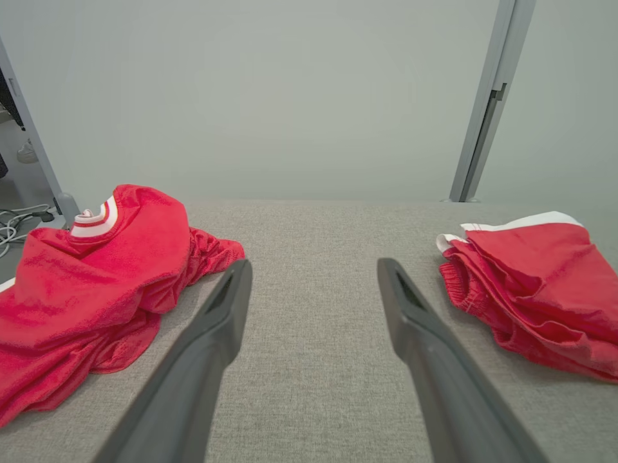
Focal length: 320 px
- What distance is the spot at pixel 95,255 from the camera at (inches)? Reply in plain English.
- The spot at pixel 95,255 appears at a camera distance of 10.6 in.
- What depth would a depth sensor at the camera report for the spot at pixel 515,94 (inches)? Reply in plain English.
- Relative to the camera, the spot at pixel 515,94 sits at a depth of 25.5 in.
- Find the distance between the spot at pixel 342,393 and the camera. Give it in inches. Reply in plain English.
- The depth at the spot at pixel 342,393 is 8.2 in.
